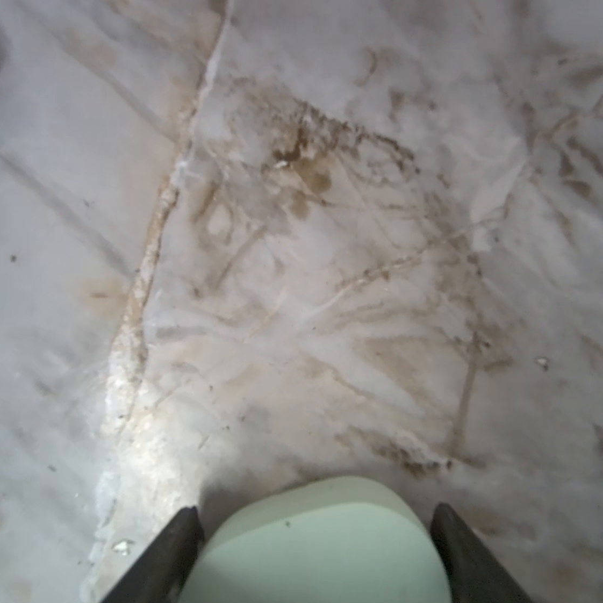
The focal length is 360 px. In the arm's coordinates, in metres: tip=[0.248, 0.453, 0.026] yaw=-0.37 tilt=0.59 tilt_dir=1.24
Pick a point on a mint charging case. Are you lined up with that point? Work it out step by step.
Mint charging case: at (310, 570)
Spot straight below the gripper: (311, 525)
Error right in the picture: about 0.000 m
Error up in the picture: about -0.001 m
Picture right, in the arm's axes = (cos(yaw), sin(yaw)) = (cos(-0.37), sin(-0.37)) = (0.932, -0.362)
Picture up, in the arm's axes = (-sin(yaw), cos(yaw)) = (0.362, 0.932)
Move = error right * picture right + error up * picture up = 0.000 * (0.932, -0.362) + (-0.001) * (0.362, 0.932) = (0.000, -0.001) m
Target = tip + move = (0.248, 0.453) + (0.000, -0.001) = (0.248, 0.452) m
Distance to move = sqrt(0.000^2 + (-0.001)^2) = 0.001 m
Lined up (within 0.02 m)? 0.001 < 0.02, so yes
